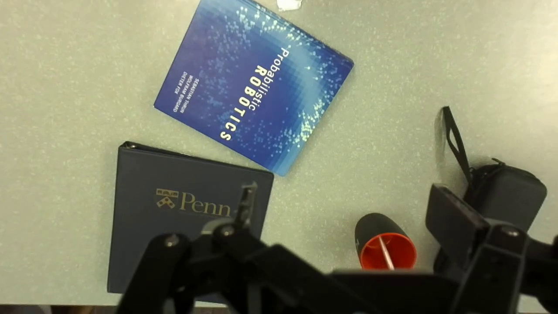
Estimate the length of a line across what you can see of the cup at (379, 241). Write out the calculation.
Real size ≈ 8.8 cm
Endpoints: (355, 242), (410, 240)
Size in the image = √((410 − 355)² + (242 − 240)²) = 55 px
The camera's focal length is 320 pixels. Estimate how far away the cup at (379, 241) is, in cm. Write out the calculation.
Depth = focal length × real size / size in the image = 320 × 8.8 / 55 = 51.2 cm
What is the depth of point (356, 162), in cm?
55.5
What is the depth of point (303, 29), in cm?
48.8
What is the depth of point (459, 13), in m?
0.477
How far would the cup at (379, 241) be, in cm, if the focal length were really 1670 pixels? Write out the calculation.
Depth = focal length × real size / size in the image = 1670 × 8.8 / 55 = 267.2 cm
